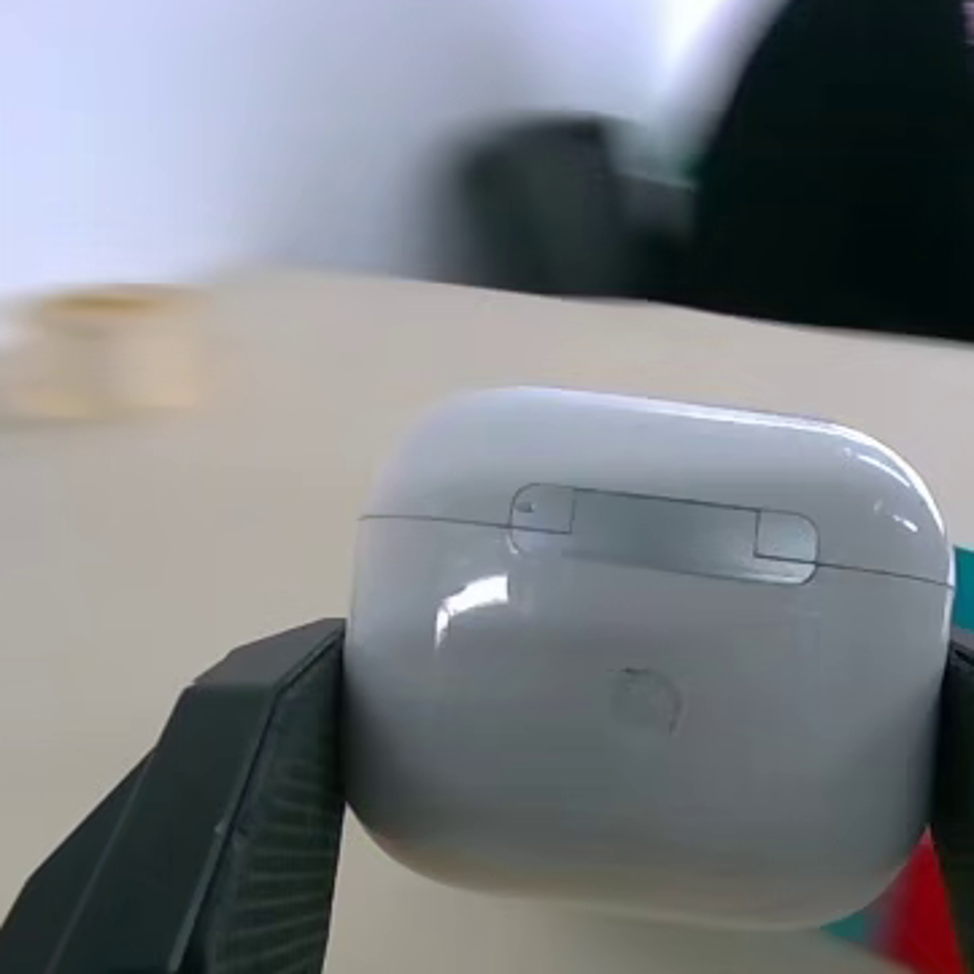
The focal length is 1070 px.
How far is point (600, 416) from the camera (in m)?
0.10
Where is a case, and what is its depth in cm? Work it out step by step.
Position in the image: (648, 651)
Endpoints: (349, 620), (938, 693)
Size in pixels = sqrt((938 - 349)^2 + (693 - 620)^2) = 594 px
Real size ≈ 5.1 cm
Depth = focal length * real size / size in pixels = 1070 * 5.1 / 594 = 9.2 cm
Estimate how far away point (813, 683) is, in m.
0.09
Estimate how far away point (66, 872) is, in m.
0.06
